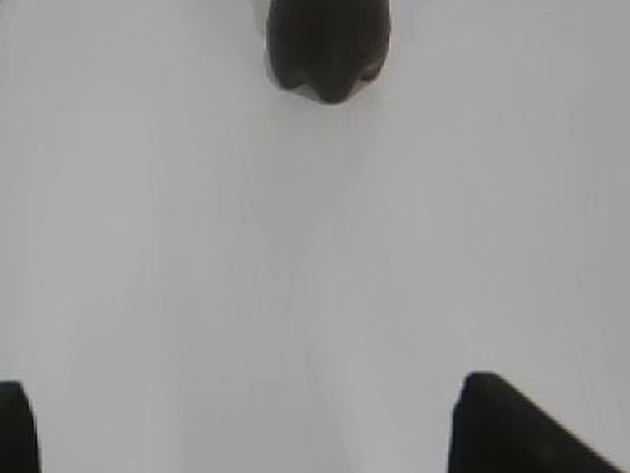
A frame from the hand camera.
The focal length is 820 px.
Distance between end-effector fingertips and the cola bottle at [329, 21]?
[A] 19.9 cm
[B] 29.0 cm
B
